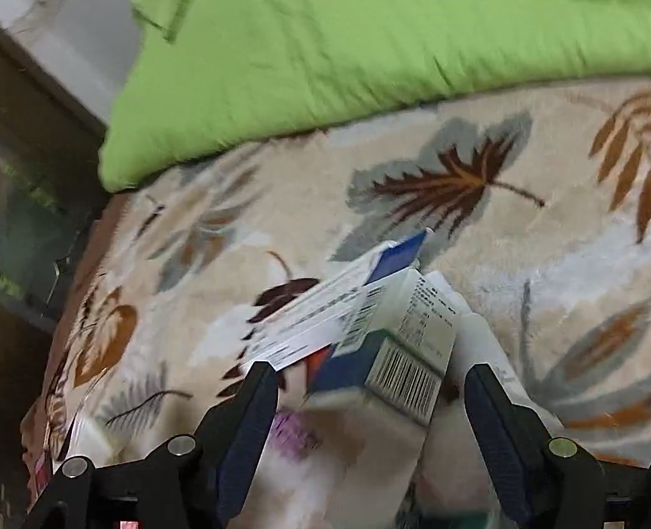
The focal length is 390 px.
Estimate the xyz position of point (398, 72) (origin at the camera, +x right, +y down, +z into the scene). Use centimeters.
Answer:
(5.9, -16.6, 30.0)

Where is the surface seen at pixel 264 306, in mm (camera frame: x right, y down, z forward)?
(-47, 32, 292)

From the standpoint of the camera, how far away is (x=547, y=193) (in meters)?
0.208

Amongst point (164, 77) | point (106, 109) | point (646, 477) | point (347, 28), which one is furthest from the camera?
point (106, 109)

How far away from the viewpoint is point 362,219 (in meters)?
0.289

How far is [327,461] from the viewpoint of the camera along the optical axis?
0.204 meters

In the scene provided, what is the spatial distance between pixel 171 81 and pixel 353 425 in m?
0.476

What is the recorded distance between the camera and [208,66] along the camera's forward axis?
0.402 metres

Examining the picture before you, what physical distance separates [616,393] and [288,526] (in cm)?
19.3

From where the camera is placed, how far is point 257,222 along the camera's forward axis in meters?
0.352

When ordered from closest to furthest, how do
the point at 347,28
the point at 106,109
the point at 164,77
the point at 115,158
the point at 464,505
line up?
1. the point at 464,505
2. the point at 347,28
3. the point at 164,77
4. the point at 115,158
5. the point at 106,109

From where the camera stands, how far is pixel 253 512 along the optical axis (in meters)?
0.207

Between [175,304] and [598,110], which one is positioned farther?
[175,304]

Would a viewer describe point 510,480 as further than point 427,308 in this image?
No

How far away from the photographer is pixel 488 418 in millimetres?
89

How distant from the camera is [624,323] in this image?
0.480ft

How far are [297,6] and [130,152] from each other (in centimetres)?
34.0

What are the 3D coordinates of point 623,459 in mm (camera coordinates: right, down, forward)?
(129, 88, 117)

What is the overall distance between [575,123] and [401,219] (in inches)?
5.79

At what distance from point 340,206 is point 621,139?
8.66 inches

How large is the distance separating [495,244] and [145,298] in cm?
36.6

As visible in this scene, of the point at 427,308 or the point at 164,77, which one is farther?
the point at 164,77

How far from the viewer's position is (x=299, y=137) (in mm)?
399
